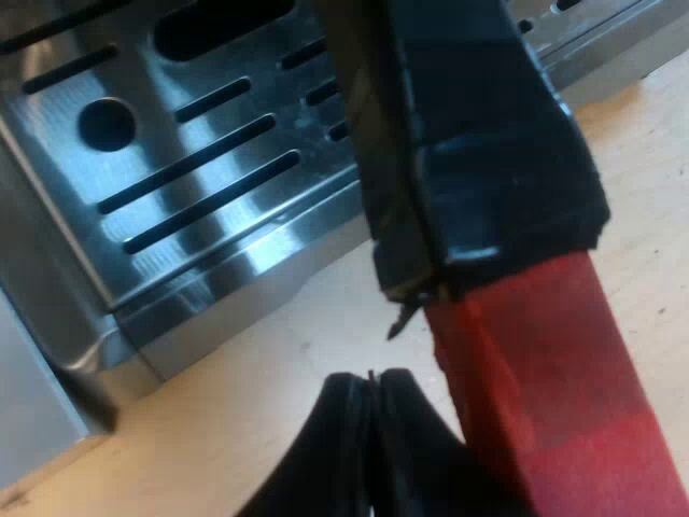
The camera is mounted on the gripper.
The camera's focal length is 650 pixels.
Input: Between the wooden tabletop at <269, 365> and the steel drip tray at <194, 162>, which is nearer the lens? Answer in a sentence.
Output: Pretty sure it's the steel drip tray.
Input: distance camera pixel <237, 74>
Answer in a sentence.
Output: I'd estimate 9.0 inches.
Input: Please estimate how far the wooden tabletop at <269, 365> lies from the steel drip tray at <194, 162>. Tell me briefly.
Output: Best guess: 3.6 inches.
Input: Of the two, pixel <637, 410> and pixel <98, 46>, which one is farther back? Tell me briefly.
Output: Pixel <98, 46>.
